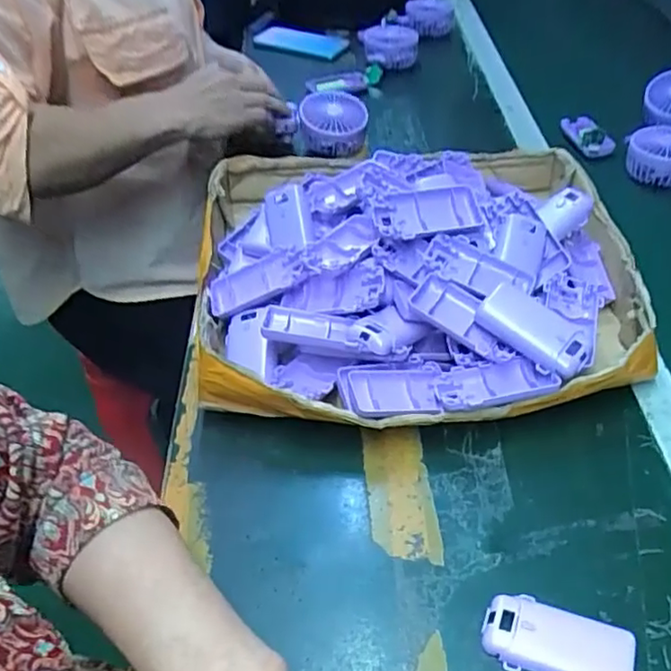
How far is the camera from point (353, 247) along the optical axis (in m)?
0.569

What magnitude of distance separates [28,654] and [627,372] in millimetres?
438

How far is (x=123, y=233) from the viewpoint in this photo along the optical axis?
0.931m

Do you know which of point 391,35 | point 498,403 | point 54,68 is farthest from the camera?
point 391,35

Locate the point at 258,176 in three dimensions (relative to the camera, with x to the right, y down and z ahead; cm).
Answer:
(-8.3, -17.2, 76.5)

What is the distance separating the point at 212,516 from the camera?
450 millimetres

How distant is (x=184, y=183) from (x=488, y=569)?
2.345ft

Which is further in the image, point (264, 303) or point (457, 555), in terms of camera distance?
point (264, 303)

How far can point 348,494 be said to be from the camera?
1.504 ft

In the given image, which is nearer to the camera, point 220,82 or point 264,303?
point 264,303

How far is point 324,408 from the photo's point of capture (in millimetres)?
468

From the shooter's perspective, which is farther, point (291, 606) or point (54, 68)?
point (54, 68)

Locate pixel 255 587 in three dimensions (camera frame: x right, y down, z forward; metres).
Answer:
(-0.055, 0.175, 0.400)

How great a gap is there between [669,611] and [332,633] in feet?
0.748

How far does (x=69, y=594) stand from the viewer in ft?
1.004

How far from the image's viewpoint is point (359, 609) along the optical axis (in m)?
0.382

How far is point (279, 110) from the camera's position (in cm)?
87.6

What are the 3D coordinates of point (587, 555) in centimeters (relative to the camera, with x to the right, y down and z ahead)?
(18.2, 15.9, 39.8)

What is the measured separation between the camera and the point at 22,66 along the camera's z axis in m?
0.683

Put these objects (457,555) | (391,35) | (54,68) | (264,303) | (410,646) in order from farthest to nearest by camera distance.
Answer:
(391,35)
(54,68)
(264,303)
(457,555)
(410,646)

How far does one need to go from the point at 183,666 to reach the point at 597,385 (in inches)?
14.32

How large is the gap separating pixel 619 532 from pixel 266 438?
288 mm

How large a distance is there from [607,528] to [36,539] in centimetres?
37.0
